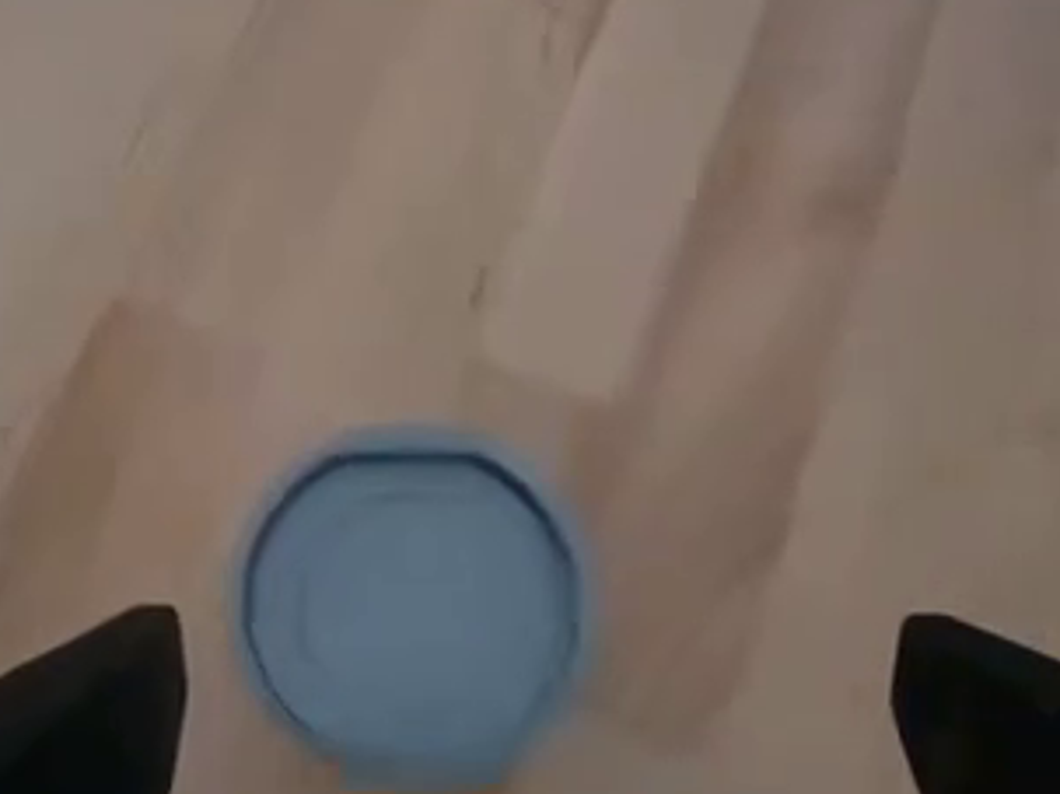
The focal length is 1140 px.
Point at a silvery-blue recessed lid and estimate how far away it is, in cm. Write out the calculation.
Location: (407, 568)
Opposite edges: (287, 474), (542, 729)
Apparent size = √((542 - 287)² + (729 - 474)²) = 361 px
Actual size ≈ 6.7 cm
Depth = focal length × actual size / apparent size = 1140 × 6.7 / 361 = 21.2 cm
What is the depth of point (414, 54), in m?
0.323
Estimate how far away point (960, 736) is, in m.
0.096
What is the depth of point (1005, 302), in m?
0.327
